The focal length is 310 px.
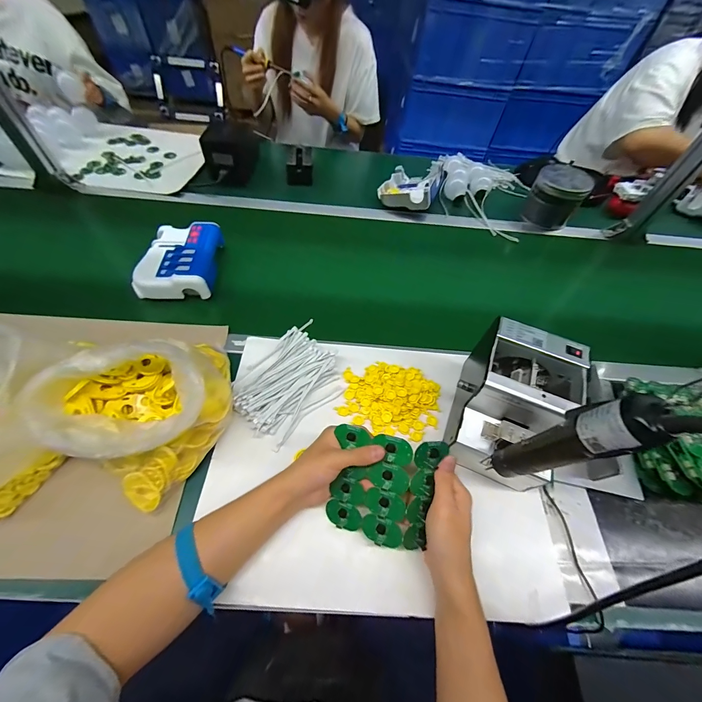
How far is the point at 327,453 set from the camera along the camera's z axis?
387mm

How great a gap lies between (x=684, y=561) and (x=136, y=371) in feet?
2.599

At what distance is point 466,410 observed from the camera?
0.426 m

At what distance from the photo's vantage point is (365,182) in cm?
130.5

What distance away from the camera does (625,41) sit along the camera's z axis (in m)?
1.356

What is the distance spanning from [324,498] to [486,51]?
202.1cm

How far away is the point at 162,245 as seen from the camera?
2.013 feet

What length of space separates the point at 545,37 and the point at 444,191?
4.102 feet

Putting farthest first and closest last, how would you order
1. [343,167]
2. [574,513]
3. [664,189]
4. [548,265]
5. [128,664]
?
[343,167], [548,265], [664,189], [574,513], [128,664]

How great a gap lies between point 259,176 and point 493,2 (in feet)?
4.286

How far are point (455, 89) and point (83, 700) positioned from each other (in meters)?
2.209

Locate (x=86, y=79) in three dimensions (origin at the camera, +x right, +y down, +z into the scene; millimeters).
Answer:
(-787, -807, 912)

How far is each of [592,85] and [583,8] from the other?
312 millimetres

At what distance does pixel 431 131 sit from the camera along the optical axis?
170.7 cm

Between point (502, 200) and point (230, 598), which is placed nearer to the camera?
point (230, 598)

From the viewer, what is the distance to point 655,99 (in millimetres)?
817

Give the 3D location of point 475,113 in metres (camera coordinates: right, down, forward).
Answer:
(0.664, -1.260, 1.629)

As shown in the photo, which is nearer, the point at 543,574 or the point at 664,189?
the point at 543,574

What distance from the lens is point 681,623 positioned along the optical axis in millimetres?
384

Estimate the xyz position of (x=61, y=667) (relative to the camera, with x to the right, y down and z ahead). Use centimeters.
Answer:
(-23.7, 25.9, 25.1)

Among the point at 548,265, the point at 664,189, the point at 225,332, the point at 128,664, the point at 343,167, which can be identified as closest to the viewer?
the point at 128,664

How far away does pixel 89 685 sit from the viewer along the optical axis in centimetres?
25.6
